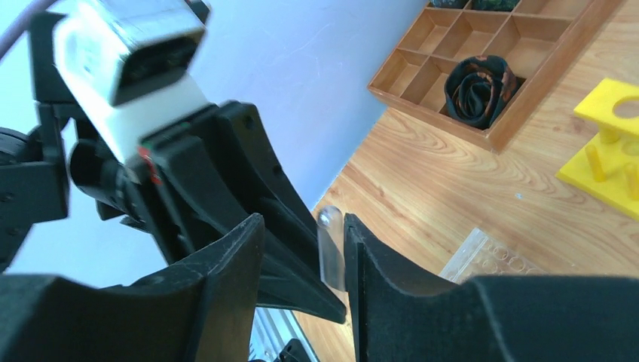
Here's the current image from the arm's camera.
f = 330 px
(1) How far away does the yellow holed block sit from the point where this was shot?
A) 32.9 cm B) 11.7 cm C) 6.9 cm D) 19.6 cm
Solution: A) 32.9 cm
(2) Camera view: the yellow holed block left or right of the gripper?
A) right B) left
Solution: A) right
